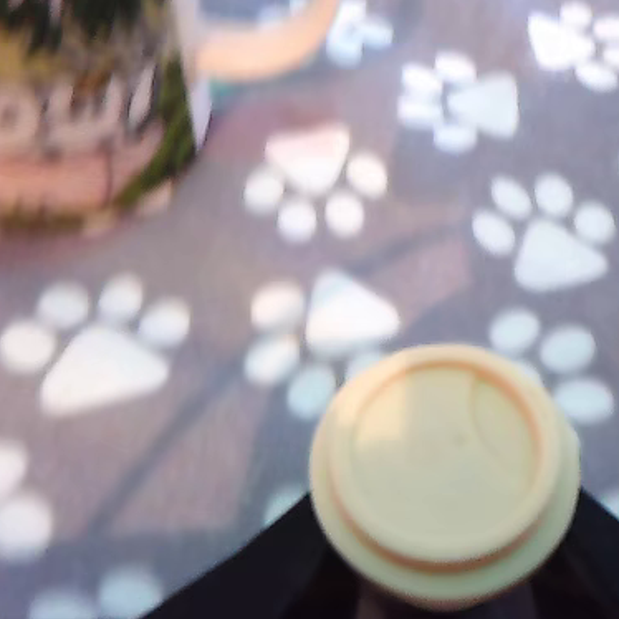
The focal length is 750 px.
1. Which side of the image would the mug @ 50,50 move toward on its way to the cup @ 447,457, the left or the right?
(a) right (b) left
a
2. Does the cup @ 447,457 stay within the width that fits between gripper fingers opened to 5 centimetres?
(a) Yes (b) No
a
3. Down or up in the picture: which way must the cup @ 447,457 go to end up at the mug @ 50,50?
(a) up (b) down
a
